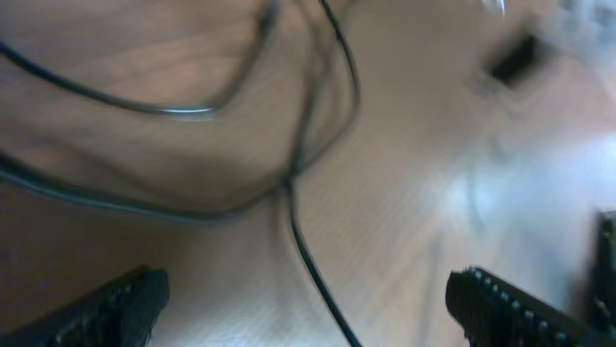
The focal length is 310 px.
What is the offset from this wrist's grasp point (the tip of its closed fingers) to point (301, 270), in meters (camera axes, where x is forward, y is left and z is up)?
(0.081, 0.004, -0.020)

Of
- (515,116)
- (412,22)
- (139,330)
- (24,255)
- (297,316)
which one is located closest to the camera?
(139,330)

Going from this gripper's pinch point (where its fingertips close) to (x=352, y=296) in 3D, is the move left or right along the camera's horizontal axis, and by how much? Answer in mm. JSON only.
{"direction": "right", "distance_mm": 27}

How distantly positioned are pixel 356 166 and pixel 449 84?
0.173 meters

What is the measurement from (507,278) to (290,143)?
0.761 feet

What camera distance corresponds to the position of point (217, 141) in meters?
0.172

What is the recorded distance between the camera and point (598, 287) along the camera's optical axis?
336mm

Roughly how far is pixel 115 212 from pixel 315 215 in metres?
0.104

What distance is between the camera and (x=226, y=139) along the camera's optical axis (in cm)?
17.6

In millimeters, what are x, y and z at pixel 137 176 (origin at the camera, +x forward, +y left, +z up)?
(146, 82, -1)

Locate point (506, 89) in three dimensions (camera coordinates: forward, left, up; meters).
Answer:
(0.390, -0.247, 0.107)

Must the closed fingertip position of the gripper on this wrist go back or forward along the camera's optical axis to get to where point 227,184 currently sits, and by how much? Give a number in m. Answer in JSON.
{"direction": "forward", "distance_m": 0.073}

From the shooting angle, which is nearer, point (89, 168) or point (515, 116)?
point (89, 168)

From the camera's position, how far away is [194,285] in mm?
146

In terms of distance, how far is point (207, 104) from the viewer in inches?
6.92

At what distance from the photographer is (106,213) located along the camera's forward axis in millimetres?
136

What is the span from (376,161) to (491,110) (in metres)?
0.207

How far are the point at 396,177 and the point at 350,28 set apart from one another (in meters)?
0.132

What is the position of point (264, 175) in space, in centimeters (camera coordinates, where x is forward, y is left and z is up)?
(18.1, 2.7, -0.1)

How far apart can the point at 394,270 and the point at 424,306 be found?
36mm

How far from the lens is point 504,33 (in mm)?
445

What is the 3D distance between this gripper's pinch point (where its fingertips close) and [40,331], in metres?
0.062

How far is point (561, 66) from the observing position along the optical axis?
536 mm

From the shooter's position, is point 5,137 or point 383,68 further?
point 383,68

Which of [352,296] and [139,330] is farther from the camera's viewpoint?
[352,296]

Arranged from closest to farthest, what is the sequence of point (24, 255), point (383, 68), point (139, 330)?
point (139, 330) → point (24, 255) → point (383, 68)

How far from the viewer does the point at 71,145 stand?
136mm
